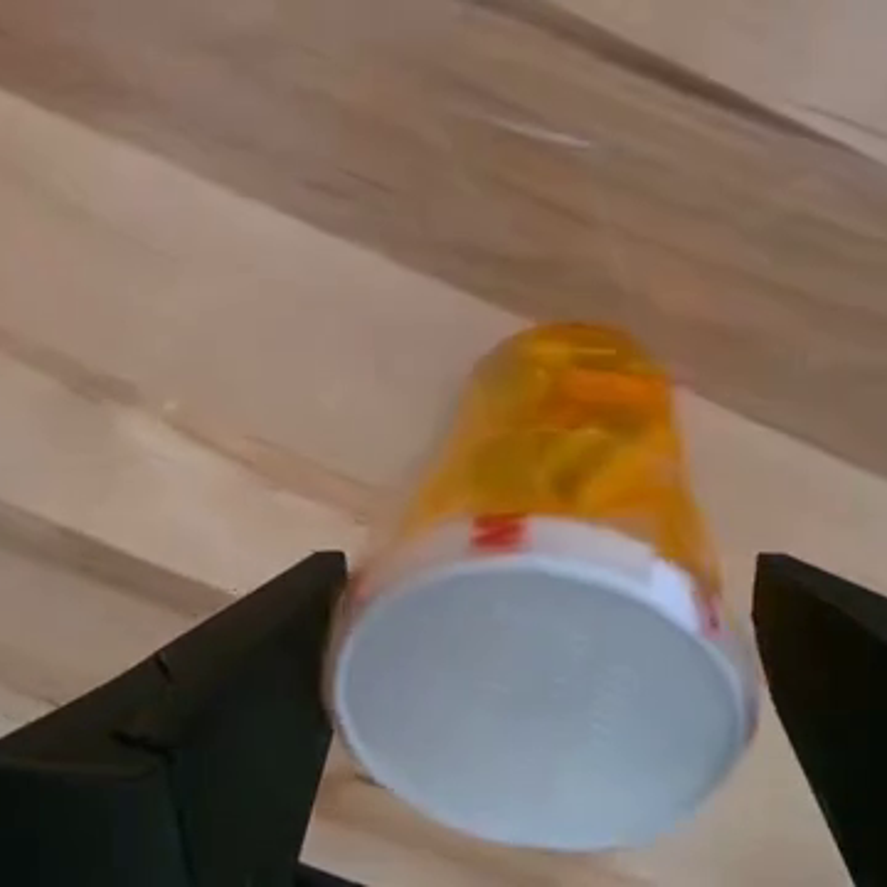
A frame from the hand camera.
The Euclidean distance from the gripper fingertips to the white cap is 3.3 cm.
